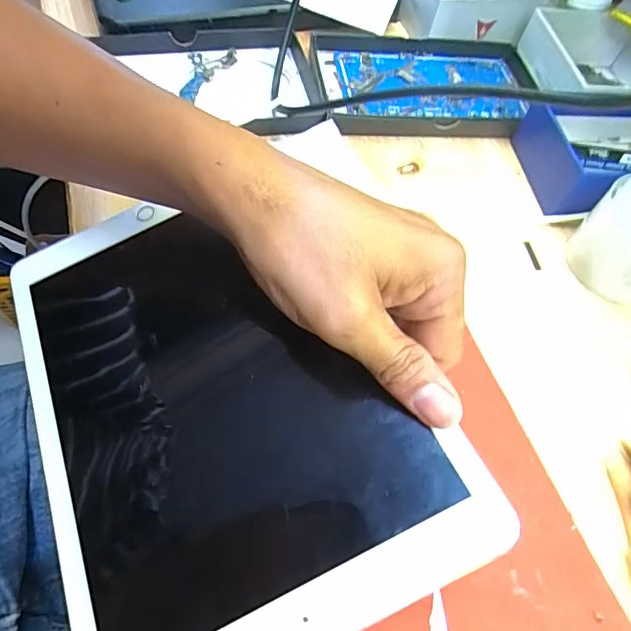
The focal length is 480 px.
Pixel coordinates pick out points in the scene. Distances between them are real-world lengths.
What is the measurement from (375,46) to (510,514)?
0.369 meters

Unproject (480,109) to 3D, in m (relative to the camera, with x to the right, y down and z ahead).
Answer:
(0.127, -0.159, 0.382)

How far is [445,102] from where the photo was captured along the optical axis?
14.59 inches

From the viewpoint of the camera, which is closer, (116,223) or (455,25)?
(116,223)

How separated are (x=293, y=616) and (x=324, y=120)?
0.987 ft

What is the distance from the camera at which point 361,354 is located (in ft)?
0.597

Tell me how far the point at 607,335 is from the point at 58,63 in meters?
0.320

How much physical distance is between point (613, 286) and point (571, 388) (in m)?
0.073

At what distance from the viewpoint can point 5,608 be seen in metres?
0.302

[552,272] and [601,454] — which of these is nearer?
[601,454]

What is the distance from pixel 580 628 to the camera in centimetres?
20.2

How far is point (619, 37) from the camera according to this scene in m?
0.414

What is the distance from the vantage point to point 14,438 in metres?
0.372

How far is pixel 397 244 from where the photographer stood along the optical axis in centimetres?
17.8

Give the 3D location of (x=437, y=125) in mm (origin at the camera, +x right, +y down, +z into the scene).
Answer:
(88, -137, 355)

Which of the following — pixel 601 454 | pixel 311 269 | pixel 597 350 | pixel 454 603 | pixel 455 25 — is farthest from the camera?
pixel 455 25

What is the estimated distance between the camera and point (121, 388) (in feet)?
1.447

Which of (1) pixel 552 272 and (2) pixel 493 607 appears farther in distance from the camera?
(1) pixel 552 272

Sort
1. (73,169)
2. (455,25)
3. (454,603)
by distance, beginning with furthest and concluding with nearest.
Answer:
(455,25) → (73,169) → (454,603)

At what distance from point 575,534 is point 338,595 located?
124mm

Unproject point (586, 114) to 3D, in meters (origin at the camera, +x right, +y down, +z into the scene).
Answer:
(0.196, -0.145, 0.361)

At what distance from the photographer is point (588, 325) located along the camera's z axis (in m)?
0.297
